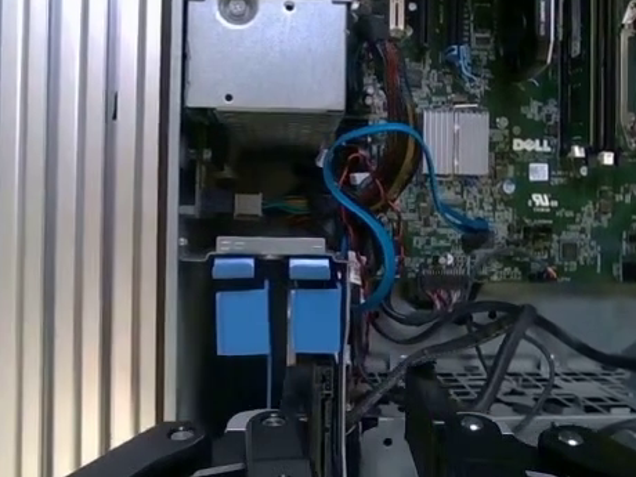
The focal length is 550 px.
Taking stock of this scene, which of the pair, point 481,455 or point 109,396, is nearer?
point 481,455

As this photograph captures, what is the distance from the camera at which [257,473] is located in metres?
0.094

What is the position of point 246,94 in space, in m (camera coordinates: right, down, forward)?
(-0.028, -0.056, 0.211)

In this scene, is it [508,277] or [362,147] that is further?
[508,277]

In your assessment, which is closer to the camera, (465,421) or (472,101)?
(465,421)

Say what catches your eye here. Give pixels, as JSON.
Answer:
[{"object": "blue wire", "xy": [385, 242]}]

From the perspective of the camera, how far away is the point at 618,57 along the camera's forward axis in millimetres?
368

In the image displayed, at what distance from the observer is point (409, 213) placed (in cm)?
36.4

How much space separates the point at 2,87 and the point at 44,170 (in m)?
0.062

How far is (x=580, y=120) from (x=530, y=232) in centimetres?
7.9

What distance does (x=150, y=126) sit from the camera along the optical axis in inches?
14.43

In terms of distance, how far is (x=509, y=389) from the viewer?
337 millimetres

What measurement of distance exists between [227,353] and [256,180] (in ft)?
0.510

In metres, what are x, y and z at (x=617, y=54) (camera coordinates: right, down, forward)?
(0.204, -0.125, 0.366)

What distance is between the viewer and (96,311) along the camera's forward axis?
14.42 inches

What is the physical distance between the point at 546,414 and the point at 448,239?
12.2 cm

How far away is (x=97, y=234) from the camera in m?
0.366

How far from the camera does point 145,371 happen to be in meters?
0.369
